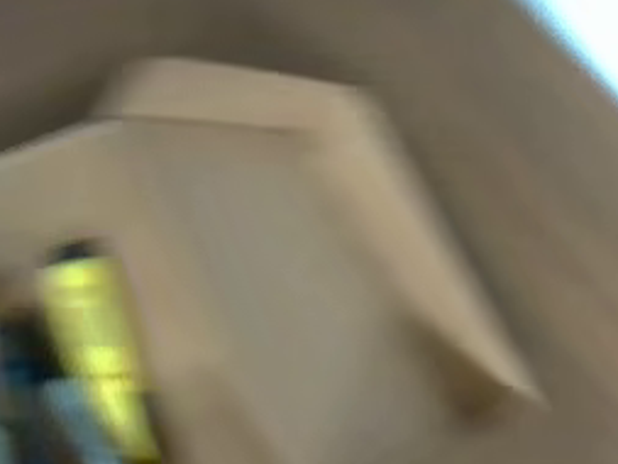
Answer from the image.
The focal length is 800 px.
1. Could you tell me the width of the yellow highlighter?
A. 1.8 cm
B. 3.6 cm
B
